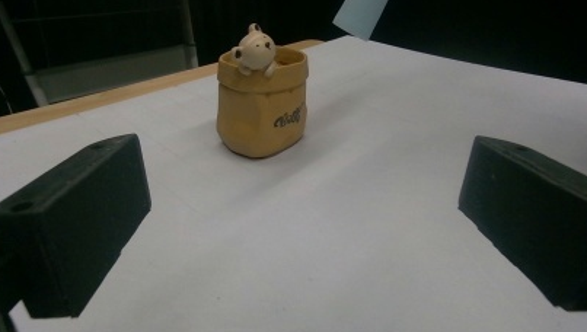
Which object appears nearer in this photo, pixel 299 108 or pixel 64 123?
pixel 299 108

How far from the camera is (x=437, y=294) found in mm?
172

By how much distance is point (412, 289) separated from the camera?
17.5 cm

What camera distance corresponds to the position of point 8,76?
1.25 meters

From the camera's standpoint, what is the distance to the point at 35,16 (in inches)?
51.69

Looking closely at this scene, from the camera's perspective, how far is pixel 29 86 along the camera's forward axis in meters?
1.30

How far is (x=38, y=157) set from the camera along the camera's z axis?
26.8 cm

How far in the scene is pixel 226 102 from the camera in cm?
25.9

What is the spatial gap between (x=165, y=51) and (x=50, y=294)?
74.96 inches

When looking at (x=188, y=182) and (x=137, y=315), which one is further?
(x=188, y=182)

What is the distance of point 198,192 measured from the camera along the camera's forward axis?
0.778 ft

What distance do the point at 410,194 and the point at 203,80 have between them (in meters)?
0.32

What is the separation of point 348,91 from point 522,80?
275 millimetres

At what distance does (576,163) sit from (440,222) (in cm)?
17.2

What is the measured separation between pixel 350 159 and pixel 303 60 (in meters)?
0.09

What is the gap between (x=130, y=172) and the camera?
8.0 cm

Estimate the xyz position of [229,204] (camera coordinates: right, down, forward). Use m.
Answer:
(-0.046, 0.028, 0.227)

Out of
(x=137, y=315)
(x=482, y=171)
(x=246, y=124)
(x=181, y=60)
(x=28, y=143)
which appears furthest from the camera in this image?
(x=181, y=60)

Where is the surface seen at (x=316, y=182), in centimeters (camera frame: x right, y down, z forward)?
(1.8, 1.3, 25.2)

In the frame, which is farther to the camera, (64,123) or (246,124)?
(64,123)

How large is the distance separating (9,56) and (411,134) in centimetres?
159.1

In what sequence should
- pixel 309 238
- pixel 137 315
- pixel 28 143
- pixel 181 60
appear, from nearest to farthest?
1. pixel 137 315
2. pixel 309 238
3. pixel 28 143
4. pixel 181 60

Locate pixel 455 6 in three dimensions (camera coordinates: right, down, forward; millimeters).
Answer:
(314, -310, 615)
